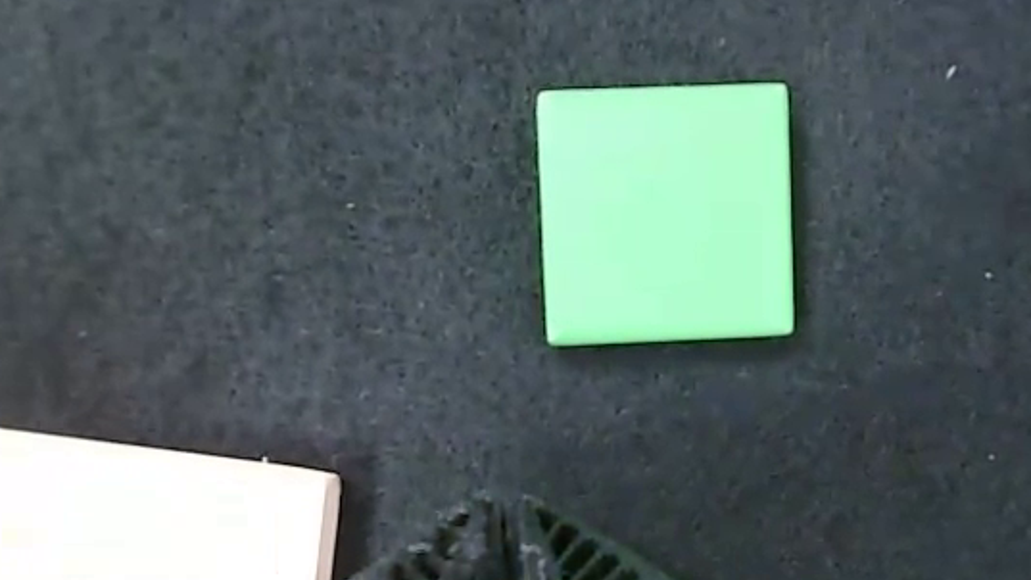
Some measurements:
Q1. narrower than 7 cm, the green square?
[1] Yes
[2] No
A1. [1] Yes

